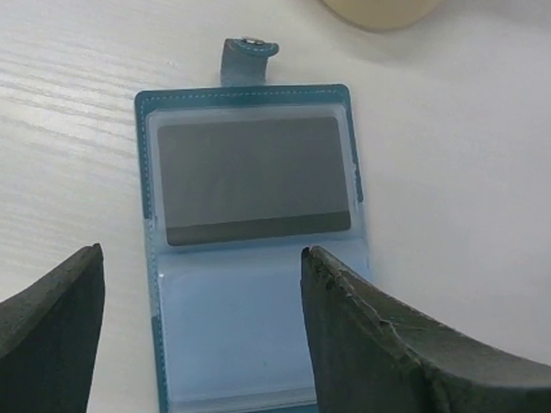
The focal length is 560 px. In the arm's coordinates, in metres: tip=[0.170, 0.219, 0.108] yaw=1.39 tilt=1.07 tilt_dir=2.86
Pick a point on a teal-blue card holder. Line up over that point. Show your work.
Teal-blue card holder: at (245, 143)
Where the gripper would land: (162, 270)
Error right in the image ≈ 0.036 m
Error up in the image ≈ 0.058 m
Image right, in the arm's axes = (cos(yaw), sin(yaw)) = (cos(1.39), sin(1.39)) = (0.180, 0.984)
Image up, in the arm's axes = (-sin(yaw), cos(yaw)) = (-0.984, 0.180)
Move = error right × image right + error up × image up = 0.036 × (0.180, 0.984) + 0.058 × (-0.984, 0.180) = (-0.051, 0.046) m
Target = tip + move = (0.170, 0.219) + (-0.051, 0.046) = (0.119, 0.265) m
Distance to move = √((-0.051)² + 0.046²) = 0.069 m
Already lined up (within 0.02 m)? 0.069 ≥ 0.02, so no
